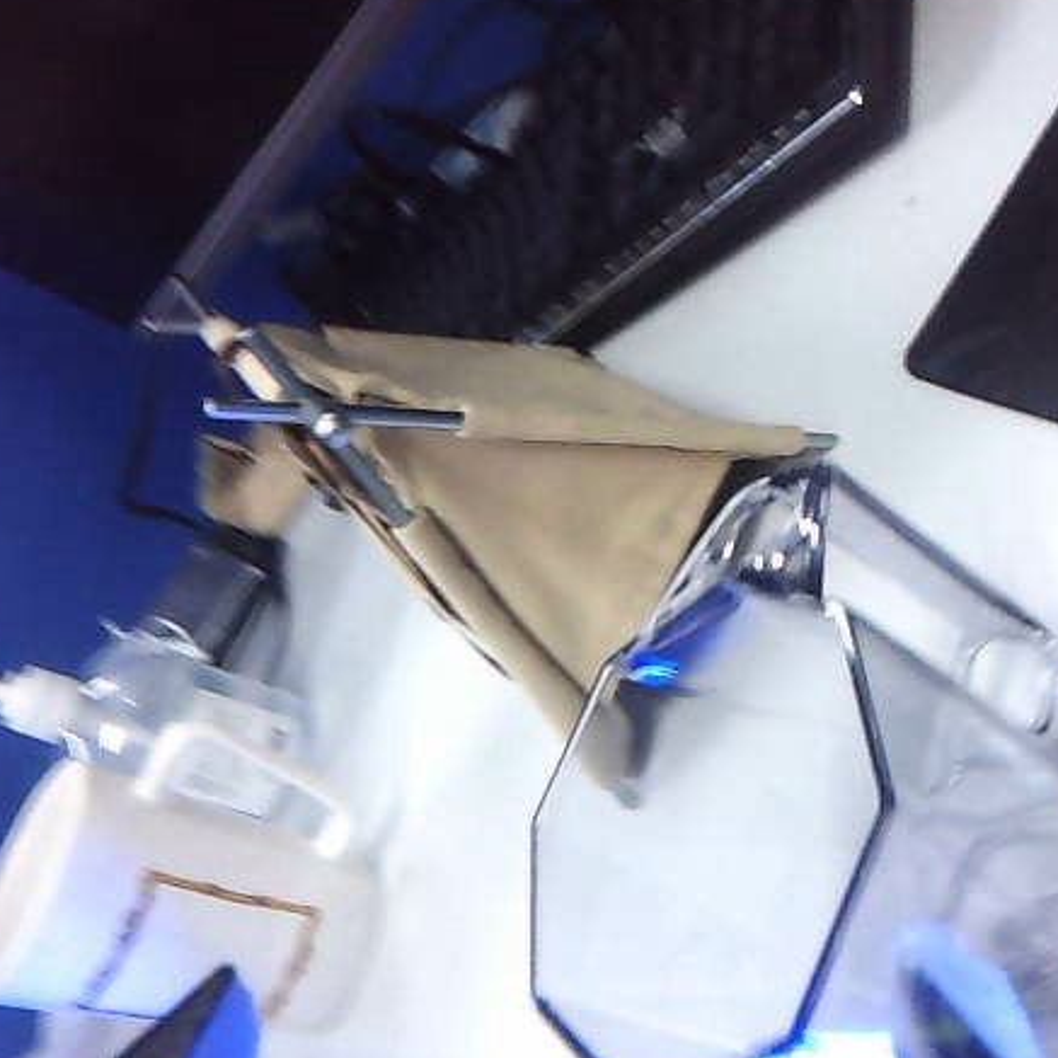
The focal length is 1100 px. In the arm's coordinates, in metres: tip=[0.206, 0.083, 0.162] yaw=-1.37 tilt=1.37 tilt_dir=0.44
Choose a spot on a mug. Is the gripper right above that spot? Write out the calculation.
Mug: at (122, 889)
Spot straight below the gripper: right of the image
Error right in the image: about -0.308 m
Error up in the image: about 0.112 m
Image right, in the arm's axes = (cos(yaw), sin(yaw)) = (cos(-1.37), sin(-1.37)) = (0.199, -0.980)
Image up, in the arm's axes = (-sin(yaw), cos(yaw)) = (0.980, 0.199)
Move = error right * image right + error up * image up = -0.308 * (0.199, -0.980) + 0.112 * (0.980, 0.199) = (0.048, 0.324) m
Goal = tip + move = (0.206, 0.083) + (0.048, 0.324) = (0.254, 0.407) m
Distance to move = sqrt(0.048^2 + 0.324^2) = 0.328 m
Lined up (within 0.02 m)? 0.328 >= 0.02, so no
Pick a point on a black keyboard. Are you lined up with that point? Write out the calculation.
Black keyboard: at (725, 85)
Spot straight below the gripper: right of the image
Error right in the image: about -0.064 m
Error up in the image: about 0.357 m
Image right, in the arm's axes = (cos(yaw), sin(yaw)) = (cos(-1.37), sin(-1.37)) = (0.199, -0.980)
Image up, in the arm's axes = (-sin(yaw), cos(yaw)) = (0.980, 0.199)
Move = error right * image right + error up * image up = -0.064 * (0.199, -0.980) + 0.357 * (0.980, 0.199) = (0.337, 0.134) m
Goal = tip + move = (0.206, 0.083) + (0.337, 0.134) = (0.543, 0.217) m
Distance to move = sqrt(0.337^2 + 0.134^2) = 0.363 m
Lined up (within 0.02 m)? 0.363 >= 0.02, so no
